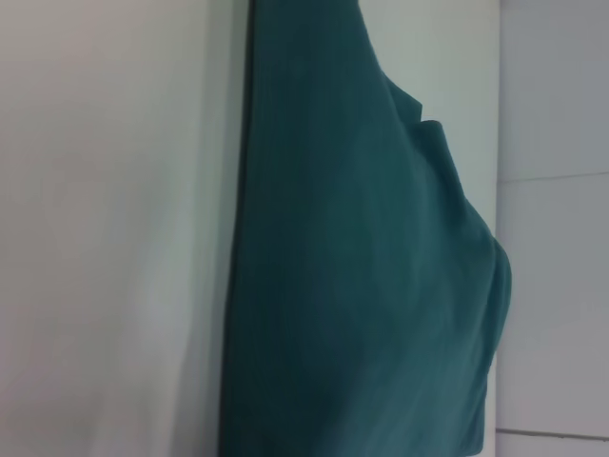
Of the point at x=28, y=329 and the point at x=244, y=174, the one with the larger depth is the point at x=244, y=174.
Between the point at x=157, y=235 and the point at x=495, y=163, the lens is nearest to the point at x=157, y=235.
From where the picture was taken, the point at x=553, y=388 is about 30.0 in away.
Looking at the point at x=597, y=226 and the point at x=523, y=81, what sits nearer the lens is the point at x=597, y=226.
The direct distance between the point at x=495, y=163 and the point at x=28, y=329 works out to 34.0 in.
